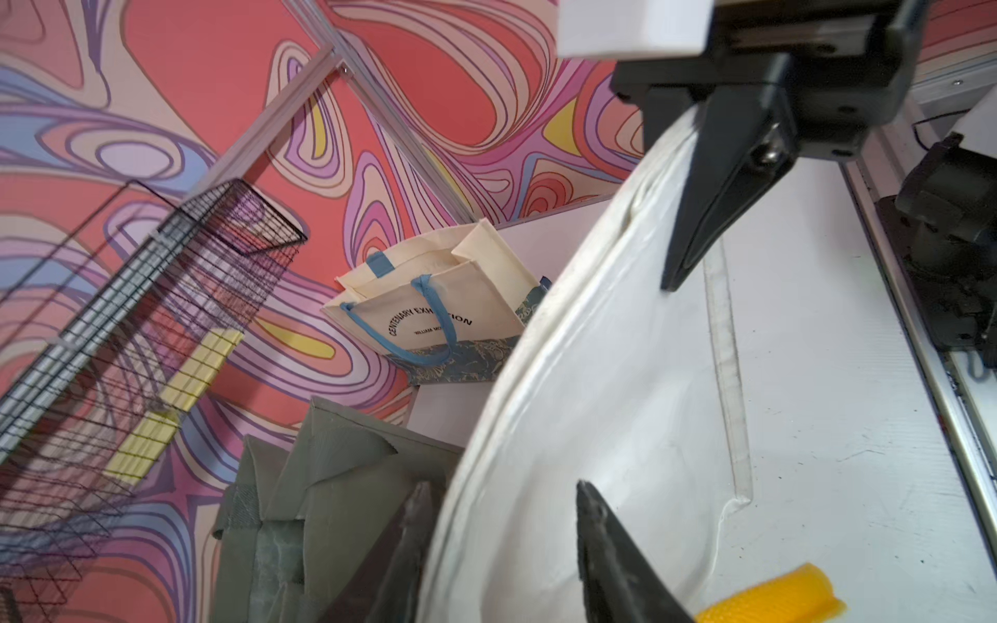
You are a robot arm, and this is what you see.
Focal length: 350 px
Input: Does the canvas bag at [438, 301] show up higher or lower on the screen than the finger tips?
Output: higher
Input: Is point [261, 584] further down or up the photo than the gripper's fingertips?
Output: down
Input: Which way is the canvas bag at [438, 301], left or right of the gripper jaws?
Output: left
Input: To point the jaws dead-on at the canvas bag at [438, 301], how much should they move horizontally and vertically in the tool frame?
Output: left by 8.6cm, down by 12.4cm
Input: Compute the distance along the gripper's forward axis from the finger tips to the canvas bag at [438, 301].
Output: 37.0cm
